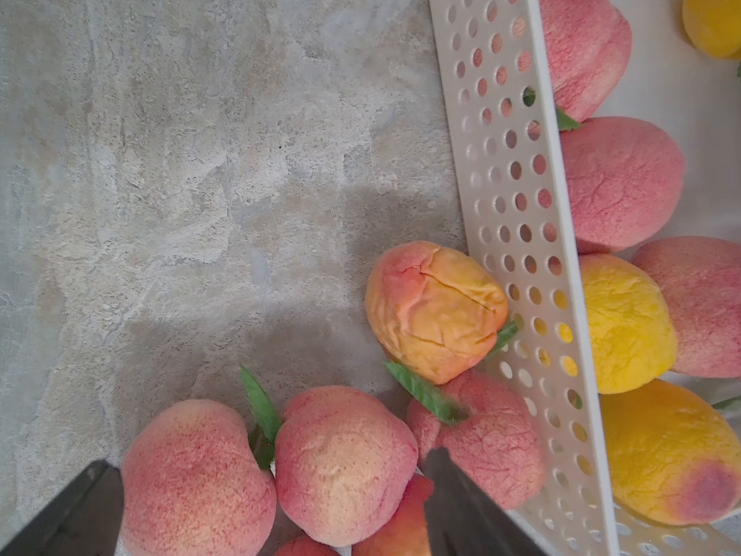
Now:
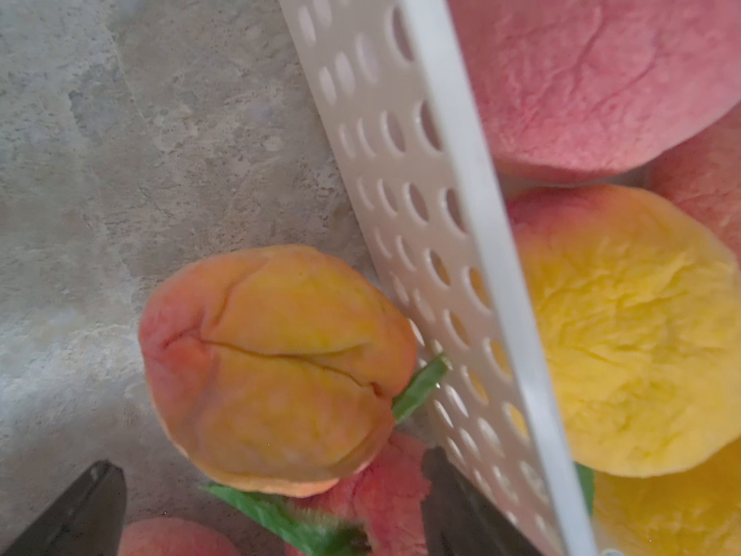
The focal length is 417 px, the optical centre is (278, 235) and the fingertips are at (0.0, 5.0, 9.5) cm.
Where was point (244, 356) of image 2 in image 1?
[439, 282]
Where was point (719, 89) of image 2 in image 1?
[648, 215]
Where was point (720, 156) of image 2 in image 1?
[663, 257]
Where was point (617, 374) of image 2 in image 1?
[608, 323]
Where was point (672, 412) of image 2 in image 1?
[631, 343]
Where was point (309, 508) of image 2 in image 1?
[438, 388]
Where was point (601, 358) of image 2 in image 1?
[602, 314]
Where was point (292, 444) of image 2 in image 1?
[457, 327]
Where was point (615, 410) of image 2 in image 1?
[606, 343]
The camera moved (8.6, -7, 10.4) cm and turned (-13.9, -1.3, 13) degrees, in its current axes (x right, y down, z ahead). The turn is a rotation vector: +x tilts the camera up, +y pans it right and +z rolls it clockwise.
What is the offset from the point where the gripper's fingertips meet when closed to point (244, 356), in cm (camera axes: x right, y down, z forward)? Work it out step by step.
Match in image 1: (439, 282)
Lens distortion: small
Without the rotation = (439, 282) rotated by (13.9, 1.3, -13) degrees = (447, 142)
Shift in y = 142 - 356 = -214 px
Pixels from centre = 142 - 235 = -93 px
Depth = (focal length * move down - pixels from centre * move ahead) / shift = (417 * (-7) - (-93) * 10.4) / (-214) = (-2919 - (-967.2)) / (-214) = -1951.8 / (-214) = 9.1 cm
Right of the camera = (x - centre x) * depth / focal length = (244 - 278) * 9.1 / 417 = -0.7 cm
Down from the camera = (y - centre y) * depth / focal length = (356 - 235) * 9.1 / 417 = 2.6 cm
Offset = (right, down, depth) - fingertips = (-0.7, 2.6, 9.1) - (0.0, 5.0, 9.5) = (-0.7, -2.4, -0.4) cm
Would the fingertips close on that exact spot? no
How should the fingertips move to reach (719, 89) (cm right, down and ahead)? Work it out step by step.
Match in image 1: (648, 215)
Lens distortion: small
Without the rotation = (648, 215) rotated by (13.9, 1.3, -13) degrees = (665, 16)
Shift in y = 16 - 89 = -73 px
Pixels from centre = 16 - 235 = -219 px
Depth = (focal length * move down - pixels from centre * move ahead) / shift = (417 * (-7) - (-219) * 10.4) / (-73) = (-2919 - (-2277.6)) / (-73) = -641.4 / (-73) = 8.8 cm
Right of the camera: about 9.3 cm
Down from the camera: about -2.9 cm
Offset = (right, down, depth) - fingertips = (9.3, -2.9, 8.8) - (0.0, 5.0, 9.5) = (9.3, -7.9, -0.7) cm
Would the fingertips close on that exact spot? no
